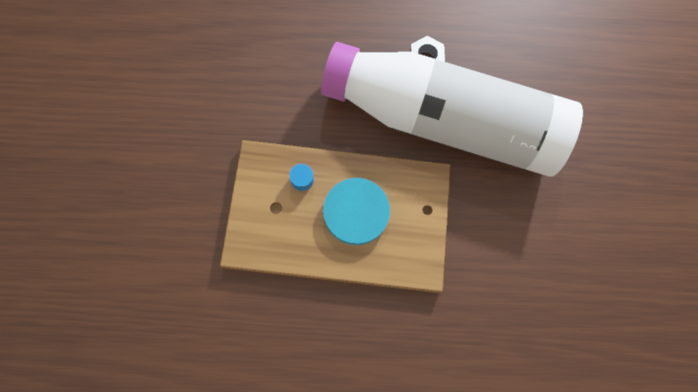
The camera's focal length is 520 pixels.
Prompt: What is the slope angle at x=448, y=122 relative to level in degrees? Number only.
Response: 51

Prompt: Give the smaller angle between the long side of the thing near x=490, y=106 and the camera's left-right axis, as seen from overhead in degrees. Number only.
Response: 18

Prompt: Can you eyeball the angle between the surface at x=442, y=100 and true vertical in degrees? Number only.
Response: 66

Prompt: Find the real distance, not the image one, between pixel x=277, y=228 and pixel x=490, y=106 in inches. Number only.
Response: 5

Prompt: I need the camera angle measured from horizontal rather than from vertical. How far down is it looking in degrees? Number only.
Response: 76

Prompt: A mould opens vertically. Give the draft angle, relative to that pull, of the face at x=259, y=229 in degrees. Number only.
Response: 90

